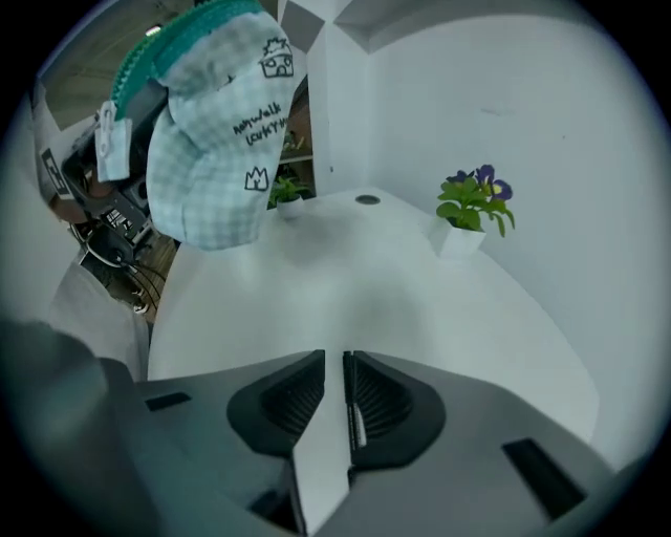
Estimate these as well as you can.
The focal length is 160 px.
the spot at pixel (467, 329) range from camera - 16 cm
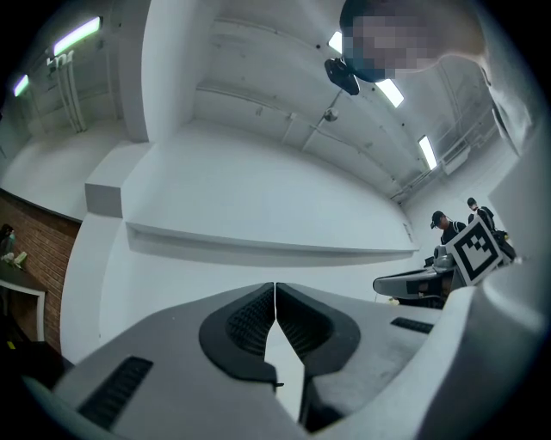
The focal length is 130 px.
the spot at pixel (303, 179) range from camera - 165 cm
